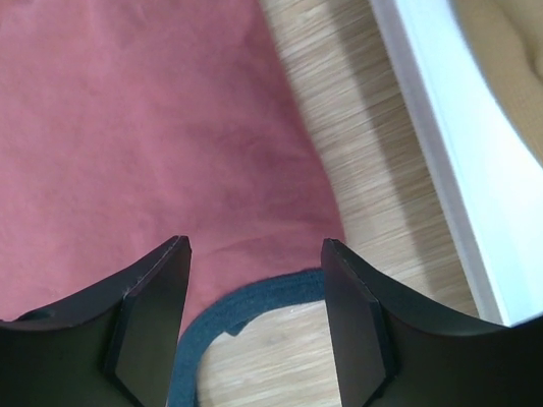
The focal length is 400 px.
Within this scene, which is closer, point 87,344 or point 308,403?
point 87,344

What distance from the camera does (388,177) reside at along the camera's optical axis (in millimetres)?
204

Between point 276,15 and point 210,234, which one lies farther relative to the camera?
point 210,234

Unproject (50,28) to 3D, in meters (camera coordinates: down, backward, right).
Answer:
(-0.096, -0.212, -0.121)

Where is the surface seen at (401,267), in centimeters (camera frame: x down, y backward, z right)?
(3.4, -21.5, 6.9)

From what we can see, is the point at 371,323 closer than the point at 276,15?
Yes

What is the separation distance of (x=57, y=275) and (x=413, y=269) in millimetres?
216

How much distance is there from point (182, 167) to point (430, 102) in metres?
0.133

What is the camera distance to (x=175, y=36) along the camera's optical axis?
20.2cm

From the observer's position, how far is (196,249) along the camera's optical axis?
0.231 meters

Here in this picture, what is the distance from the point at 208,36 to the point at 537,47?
142 millimetres

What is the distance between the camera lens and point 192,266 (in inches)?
9.20

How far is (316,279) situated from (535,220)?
105 mm

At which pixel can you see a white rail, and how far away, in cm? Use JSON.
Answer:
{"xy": [442, 158], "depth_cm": 14.8}

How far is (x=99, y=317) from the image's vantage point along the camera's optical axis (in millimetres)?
70

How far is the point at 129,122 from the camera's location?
21.8 cm

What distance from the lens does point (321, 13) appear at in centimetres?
18.9

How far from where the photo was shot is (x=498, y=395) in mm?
45
